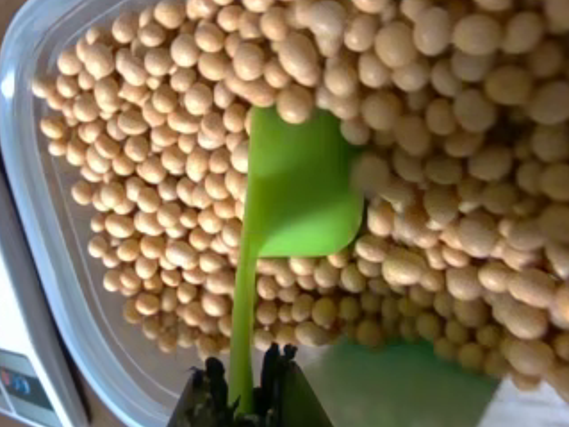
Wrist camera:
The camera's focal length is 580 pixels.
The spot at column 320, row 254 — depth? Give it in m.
0.124 m
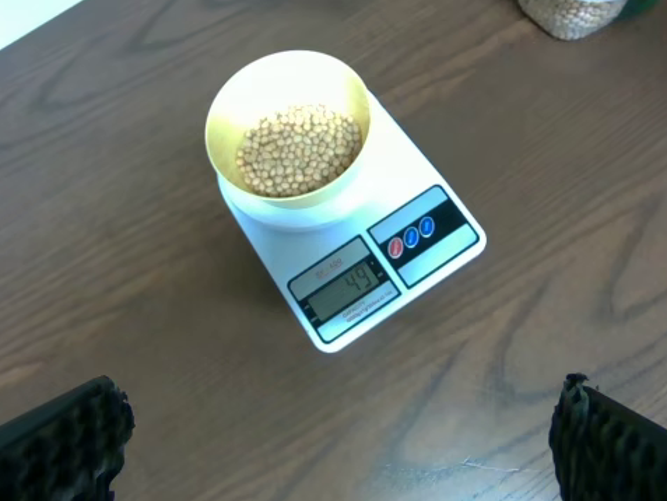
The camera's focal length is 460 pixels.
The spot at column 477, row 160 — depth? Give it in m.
0.375 m
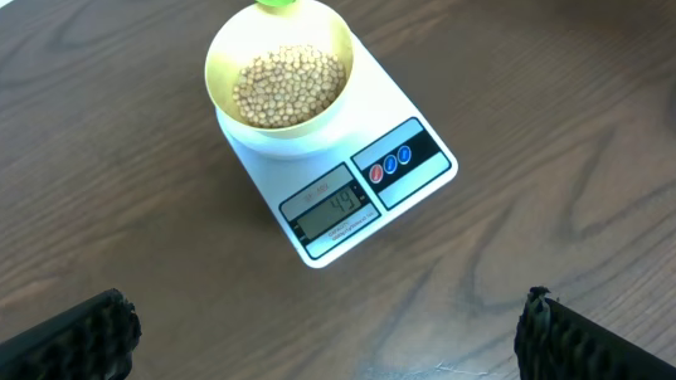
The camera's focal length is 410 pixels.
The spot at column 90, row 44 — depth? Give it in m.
0.439 m
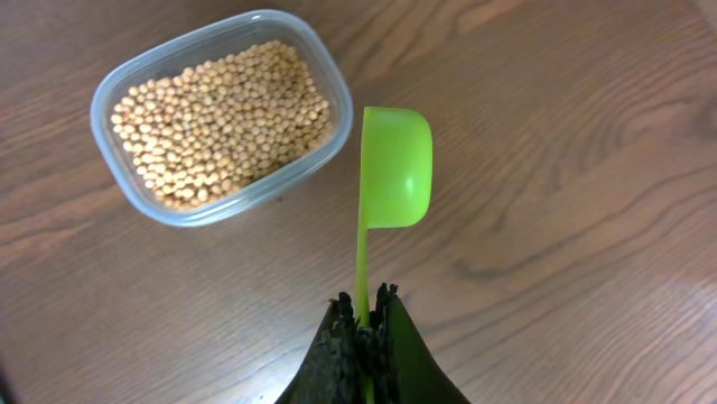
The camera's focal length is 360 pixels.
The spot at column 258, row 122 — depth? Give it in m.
0.263 m
